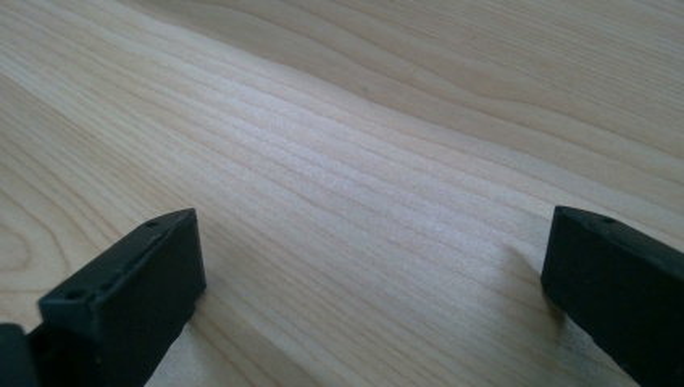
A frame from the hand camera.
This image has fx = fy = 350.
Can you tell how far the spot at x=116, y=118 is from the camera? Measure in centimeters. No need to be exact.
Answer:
Around 12 cm.
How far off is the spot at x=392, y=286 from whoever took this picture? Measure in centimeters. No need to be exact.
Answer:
Around 10 cm.
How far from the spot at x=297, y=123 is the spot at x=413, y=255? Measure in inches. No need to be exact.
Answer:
My estimate is 2 in.
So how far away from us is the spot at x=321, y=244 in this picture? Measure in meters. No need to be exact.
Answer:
It's about 0.10 m away.
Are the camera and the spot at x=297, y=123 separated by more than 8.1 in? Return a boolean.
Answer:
False
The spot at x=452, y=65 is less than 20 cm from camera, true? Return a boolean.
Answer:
True
